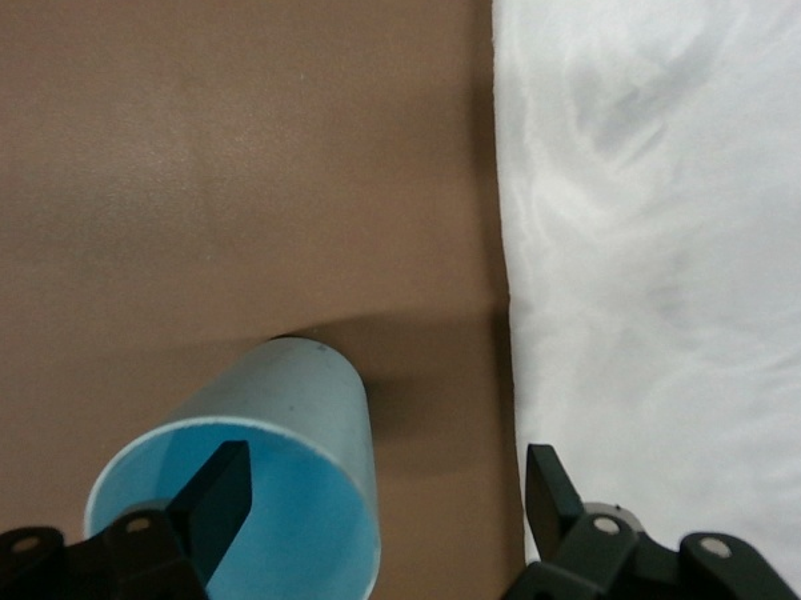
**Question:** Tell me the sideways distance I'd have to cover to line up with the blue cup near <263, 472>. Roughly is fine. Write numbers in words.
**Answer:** five centimetres left

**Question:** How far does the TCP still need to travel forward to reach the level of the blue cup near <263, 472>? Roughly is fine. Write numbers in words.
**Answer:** four centimetres

